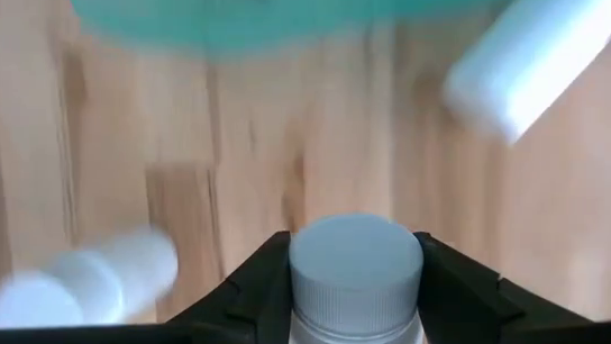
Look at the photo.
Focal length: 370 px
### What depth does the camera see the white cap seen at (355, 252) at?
Around 9.0 cm.

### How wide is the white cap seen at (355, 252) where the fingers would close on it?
Around 3.0 cm.

